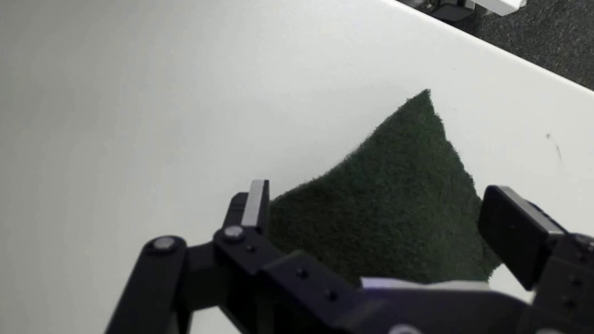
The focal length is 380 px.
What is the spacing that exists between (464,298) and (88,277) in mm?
183

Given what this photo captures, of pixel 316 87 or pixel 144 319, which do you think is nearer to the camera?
pixel 144 319

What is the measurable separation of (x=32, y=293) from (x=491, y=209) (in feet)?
0.726

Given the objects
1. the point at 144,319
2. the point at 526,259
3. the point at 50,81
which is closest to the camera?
the point at 144,319

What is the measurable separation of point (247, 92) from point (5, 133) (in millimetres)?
121

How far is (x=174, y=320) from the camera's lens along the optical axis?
87 mm

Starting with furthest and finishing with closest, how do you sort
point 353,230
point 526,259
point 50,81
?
point 353,230
point 50,81
point 526,259

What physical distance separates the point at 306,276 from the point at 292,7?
162 millimetres

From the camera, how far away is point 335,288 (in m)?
0.089

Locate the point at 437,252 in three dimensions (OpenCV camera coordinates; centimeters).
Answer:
(8.4, 5.1, 23.4)

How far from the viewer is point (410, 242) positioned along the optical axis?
229 millimetres

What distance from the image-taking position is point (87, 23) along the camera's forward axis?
0.187 metres

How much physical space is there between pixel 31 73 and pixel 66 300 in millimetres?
116

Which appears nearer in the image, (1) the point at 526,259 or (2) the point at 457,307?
(2) the point at 457,307

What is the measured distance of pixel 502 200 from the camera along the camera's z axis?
0.153 meters

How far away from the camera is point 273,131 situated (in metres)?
0.212

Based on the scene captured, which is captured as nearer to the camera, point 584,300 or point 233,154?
point 584,300

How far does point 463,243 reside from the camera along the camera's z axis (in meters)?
0.241

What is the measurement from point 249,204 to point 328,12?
5.11 inches

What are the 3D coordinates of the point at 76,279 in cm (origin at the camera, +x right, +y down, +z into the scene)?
(-11.4, 5.8, 19.6)

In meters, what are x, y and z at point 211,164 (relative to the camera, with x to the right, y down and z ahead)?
(-0.046, -0.002, 0.206)

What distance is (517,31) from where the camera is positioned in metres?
1.264

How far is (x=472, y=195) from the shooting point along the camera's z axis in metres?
0.242
